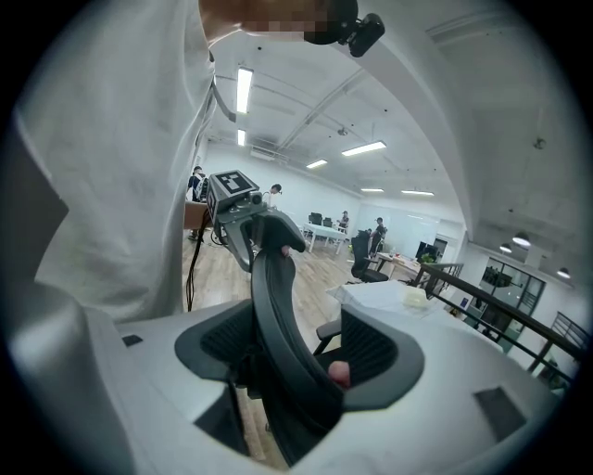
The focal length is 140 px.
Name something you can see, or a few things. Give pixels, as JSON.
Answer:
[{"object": "backrest", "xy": [277, 307]}]

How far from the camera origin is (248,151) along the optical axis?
4.66 metres

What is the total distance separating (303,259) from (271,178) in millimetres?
3466

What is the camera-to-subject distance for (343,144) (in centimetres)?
381.2

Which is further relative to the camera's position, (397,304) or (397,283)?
(397,283)

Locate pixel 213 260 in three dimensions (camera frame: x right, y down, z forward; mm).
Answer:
(-1414, 407, 2139)

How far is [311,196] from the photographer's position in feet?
18.40

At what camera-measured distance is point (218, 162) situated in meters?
4.44

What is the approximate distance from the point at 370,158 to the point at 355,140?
1124mm

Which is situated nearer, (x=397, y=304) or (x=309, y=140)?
(x=397, y=304)

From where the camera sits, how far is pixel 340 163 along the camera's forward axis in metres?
5.40

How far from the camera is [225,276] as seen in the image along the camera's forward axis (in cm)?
182.2

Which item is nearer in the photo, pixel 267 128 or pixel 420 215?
pixel 267 128

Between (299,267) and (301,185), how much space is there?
3750 millimetres

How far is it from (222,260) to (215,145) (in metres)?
4.67

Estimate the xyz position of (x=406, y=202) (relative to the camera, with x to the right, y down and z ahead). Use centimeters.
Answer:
(428.9, -131.7, 462.9)

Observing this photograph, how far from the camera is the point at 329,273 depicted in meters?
2.88

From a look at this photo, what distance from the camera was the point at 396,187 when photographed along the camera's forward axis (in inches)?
194.31
